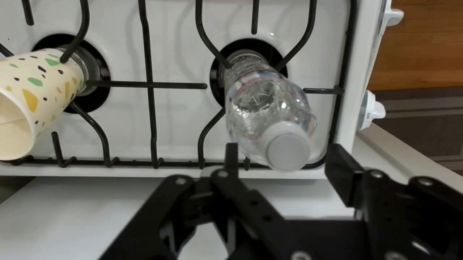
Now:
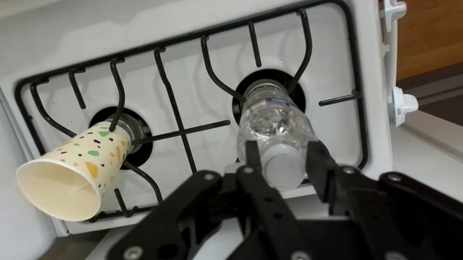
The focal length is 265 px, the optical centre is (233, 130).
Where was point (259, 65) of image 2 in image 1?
[253, 33]
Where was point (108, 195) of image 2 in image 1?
[43, 136]
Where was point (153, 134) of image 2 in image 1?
[112, 79]
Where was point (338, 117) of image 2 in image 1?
[314, 109]
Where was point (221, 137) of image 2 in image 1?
[192, 101]
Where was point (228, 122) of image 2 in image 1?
[205, 86]
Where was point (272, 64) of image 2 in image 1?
[263, 35]
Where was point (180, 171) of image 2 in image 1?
[135, 128]
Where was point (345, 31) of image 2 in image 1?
[345, 23]
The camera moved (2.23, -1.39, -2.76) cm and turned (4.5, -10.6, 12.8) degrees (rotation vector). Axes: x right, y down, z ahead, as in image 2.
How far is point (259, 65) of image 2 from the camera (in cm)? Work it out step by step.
In image 1: (253, 33)
Lens distortion: small
With the camera's turn undone = (253, 33) rotated by (-4.5, 10.6, -12.8) degrees = (282, 46)
Shift in x = 282 - 259 = 23 px
Pixels from centre = 282 - 233 = 49 px
Depth = (focal length × move right - pixels from centre × move ahead) / shift = (265 × 2.23 - 49 × (-2.76)) / 23 = (590.95 - (-135.24)) / 23 = 726.19 / 23 = 31.6 cm
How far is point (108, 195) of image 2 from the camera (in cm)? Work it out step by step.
In image 1: (43, 136)
Lens distortion: small
With the camera's turn undone = (43, 136) rotated by (-4.5, 10.6, -12.8) degrees = (115, 188)
Shift in x = 115 - 108 = 7 px, too small to triangulate
Estimated depth ≈ 41.0 cm
